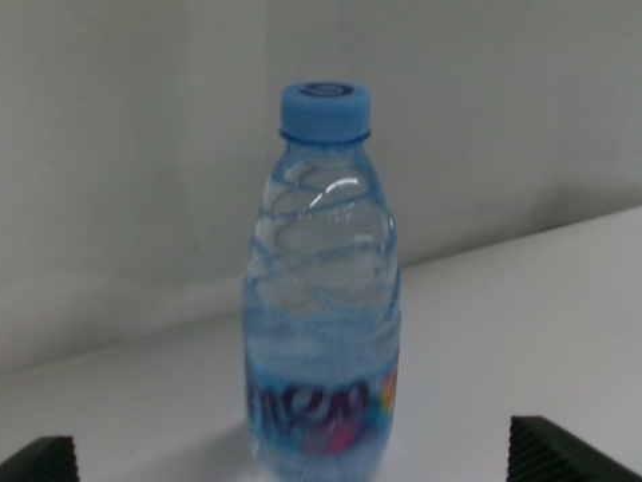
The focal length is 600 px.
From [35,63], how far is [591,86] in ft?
1.20

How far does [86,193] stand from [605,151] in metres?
0.39

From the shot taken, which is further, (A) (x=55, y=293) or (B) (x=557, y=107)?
(B) (x=557, y=107)

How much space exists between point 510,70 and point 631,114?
0.495 feet

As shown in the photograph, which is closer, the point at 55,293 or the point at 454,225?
the point at 55,293

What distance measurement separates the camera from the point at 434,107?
1.205 feet

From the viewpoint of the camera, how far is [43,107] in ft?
0.85

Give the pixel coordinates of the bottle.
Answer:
[324,287]

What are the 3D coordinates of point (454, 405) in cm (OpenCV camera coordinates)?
(6.2, 7.6, 28.1)

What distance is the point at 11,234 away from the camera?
0.28 metres

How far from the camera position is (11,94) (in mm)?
249

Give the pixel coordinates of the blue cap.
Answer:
(325,107)

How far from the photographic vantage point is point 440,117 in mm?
374

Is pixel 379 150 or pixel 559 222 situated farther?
pixel 559 222

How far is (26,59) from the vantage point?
0.25 metres

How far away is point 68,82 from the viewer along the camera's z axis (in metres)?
0.26

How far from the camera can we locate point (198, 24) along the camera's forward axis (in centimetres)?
27.4

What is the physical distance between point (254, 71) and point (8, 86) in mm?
108

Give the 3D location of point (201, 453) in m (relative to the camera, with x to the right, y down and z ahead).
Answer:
(-0.051, 0.090, 0.257)
